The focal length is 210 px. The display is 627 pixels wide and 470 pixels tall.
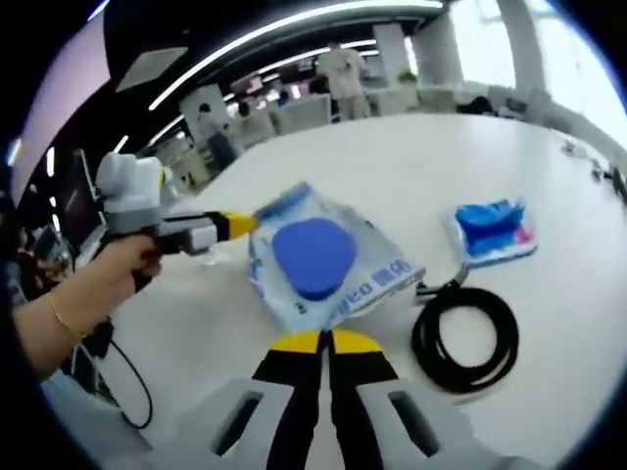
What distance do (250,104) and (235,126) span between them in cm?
75.0

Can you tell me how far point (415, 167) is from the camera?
38.2 centimetres

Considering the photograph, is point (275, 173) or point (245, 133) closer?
point (275, 173)

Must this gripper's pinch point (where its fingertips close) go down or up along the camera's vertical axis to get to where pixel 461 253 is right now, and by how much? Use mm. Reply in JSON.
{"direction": "up", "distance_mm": 39}

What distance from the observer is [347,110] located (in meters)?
2.281

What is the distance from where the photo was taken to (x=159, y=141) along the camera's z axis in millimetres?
3949

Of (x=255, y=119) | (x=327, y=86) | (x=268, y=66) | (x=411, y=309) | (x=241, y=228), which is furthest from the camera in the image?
(x=268, y=66)

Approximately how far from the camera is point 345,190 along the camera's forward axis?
14.77 inches

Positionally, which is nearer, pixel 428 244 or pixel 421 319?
pixel 421 319

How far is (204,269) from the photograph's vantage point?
31.2cm

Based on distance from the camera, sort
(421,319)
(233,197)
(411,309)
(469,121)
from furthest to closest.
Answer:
1. (469,121)
2. (233,197)
3. (411,309)
4. (421,319)

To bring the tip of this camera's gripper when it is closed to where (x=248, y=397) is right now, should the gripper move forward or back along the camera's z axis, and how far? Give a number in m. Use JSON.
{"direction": "back", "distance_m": 0.078}

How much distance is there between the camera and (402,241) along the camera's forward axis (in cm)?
24.8

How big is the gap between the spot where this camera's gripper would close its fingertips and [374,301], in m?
0.029

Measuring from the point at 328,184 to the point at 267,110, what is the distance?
105.11 inches

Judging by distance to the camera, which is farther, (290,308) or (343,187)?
(343,187)

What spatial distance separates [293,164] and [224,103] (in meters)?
5.395

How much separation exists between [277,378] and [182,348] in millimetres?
239

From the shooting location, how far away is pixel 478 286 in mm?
170

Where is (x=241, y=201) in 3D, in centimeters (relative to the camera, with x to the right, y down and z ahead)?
(-19.8, -9.1, 47.3)

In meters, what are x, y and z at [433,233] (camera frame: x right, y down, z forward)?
(0.143, -0.007, 0.242)

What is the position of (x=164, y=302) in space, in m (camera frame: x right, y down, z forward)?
(-0.280, 0.112, 0.275)

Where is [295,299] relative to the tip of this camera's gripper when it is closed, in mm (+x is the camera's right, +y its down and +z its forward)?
(-34, -6, 35)

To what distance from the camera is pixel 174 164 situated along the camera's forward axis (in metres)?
3.454

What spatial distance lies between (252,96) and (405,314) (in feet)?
12.325

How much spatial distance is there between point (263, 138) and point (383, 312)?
2989 millimetres

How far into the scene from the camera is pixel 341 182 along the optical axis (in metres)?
0.404
